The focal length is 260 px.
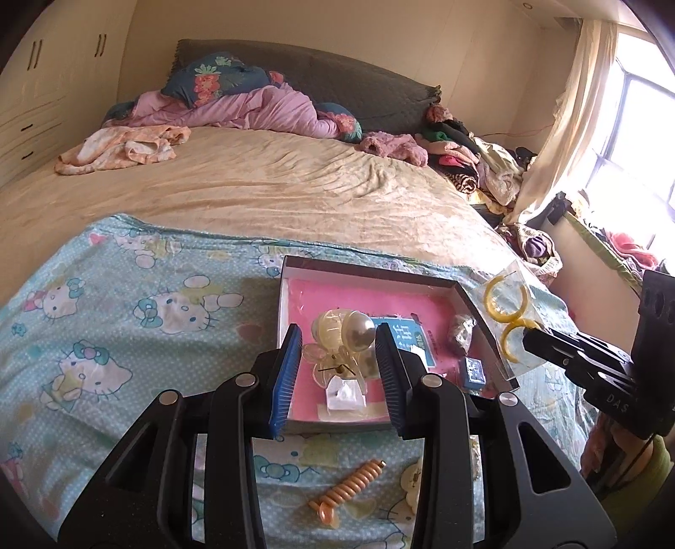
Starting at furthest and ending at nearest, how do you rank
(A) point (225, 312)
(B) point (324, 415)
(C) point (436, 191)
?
1. (C) point (436, 191)
2. (A) point (225, 312)
3. (B) point (324, 415)

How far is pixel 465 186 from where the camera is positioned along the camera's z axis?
4.936ft

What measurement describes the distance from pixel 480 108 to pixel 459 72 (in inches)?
16.07

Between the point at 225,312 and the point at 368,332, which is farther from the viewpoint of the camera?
the point at 225,312

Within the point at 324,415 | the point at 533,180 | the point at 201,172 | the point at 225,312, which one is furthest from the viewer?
the point at 533,180

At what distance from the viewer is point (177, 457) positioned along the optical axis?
0.151ft

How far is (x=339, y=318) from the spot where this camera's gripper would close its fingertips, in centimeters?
1.2

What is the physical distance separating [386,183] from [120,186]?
84.1 cm

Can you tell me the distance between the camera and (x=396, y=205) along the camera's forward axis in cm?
74.6

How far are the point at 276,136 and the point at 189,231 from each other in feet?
3.12

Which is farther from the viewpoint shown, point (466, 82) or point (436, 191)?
point (466, 82)

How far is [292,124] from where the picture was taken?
3.975ft

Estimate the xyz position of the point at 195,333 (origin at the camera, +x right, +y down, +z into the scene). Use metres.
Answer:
(-0.149, 0.068, 0.239)

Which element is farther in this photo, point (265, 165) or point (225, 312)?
point (265, 165)

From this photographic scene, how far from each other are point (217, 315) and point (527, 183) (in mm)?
2032

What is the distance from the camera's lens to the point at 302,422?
17.9 cm

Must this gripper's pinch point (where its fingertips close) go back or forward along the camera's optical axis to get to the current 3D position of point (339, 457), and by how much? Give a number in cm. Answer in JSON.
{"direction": "forward", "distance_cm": 6.1}

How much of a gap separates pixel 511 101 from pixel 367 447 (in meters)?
2.95

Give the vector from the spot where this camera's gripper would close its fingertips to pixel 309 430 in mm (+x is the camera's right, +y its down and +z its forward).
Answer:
(-24, 106, 64)

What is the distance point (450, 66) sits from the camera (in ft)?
5.28

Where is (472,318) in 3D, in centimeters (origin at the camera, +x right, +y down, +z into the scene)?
(21.4, 7.7, 36.5)

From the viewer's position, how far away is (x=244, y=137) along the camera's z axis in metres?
0.99

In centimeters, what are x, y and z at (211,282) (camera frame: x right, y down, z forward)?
(-16.7, 1.7, 31.6)

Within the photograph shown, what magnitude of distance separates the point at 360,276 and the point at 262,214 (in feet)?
0.79

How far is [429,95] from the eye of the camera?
167.1 cm

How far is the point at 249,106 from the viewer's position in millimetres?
1096

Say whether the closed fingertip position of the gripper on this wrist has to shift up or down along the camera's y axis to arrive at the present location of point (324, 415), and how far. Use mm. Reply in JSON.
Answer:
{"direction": "down", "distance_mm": 105}
